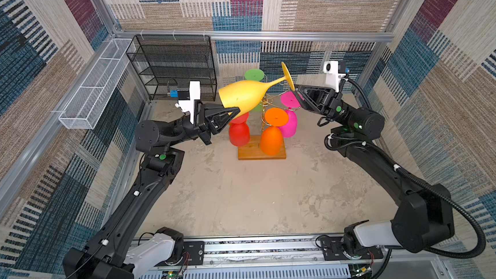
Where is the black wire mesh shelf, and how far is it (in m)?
(157, 62), 1.099 m
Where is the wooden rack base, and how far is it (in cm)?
(252, 150), 99.3 cm
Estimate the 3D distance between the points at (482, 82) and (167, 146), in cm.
85.4
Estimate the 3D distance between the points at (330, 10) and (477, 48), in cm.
49.3
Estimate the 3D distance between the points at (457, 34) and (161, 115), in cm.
121.5
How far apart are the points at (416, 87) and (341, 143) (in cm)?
49.5
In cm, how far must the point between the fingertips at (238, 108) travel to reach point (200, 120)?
9.3
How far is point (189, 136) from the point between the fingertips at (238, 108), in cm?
13.2
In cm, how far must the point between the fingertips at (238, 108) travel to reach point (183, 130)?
13.8
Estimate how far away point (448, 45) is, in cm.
70.1
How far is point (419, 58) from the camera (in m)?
0.821
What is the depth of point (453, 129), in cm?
69.2
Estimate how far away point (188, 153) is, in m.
1.011
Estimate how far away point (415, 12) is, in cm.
83.5
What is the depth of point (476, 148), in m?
0.624
